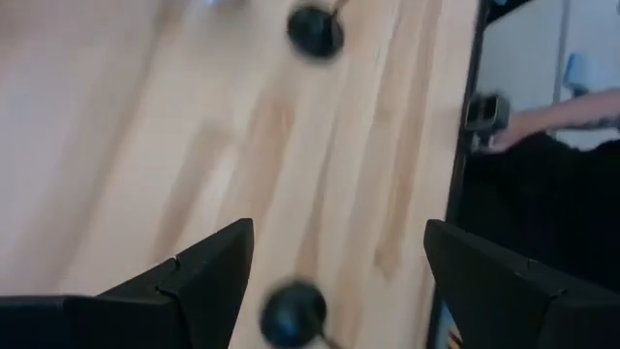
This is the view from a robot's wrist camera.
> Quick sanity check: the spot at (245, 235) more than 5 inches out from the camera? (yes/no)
no
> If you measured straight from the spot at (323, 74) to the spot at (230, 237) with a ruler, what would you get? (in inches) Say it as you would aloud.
twelve inches
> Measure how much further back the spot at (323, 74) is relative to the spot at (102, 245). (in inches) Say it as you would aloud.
four inches
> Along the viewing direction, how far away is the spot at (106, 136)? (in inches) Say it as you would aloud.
ten inches
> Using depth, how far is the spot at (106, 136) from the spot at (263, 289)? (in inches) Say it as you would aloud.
eight inches
